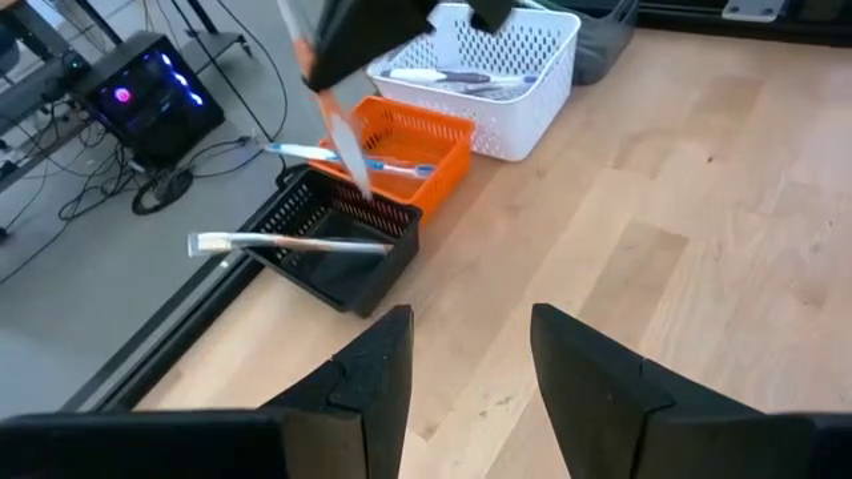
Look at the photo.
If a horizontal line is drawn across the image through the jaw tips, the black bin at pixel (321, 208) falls above it.
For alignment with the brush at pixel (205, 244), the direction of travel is left.
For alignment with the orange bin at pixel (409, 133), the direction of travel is left.
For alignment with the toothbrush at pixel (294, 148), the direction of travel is left.
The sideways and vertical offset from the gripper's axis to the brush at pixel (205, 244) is 8.5 inches to the left and 3.1 inches down.
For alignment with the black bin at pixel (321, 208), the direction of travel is left.
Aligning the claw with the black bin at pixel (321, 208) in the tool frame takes 5.0 inches to the left and 2.7 inches down.
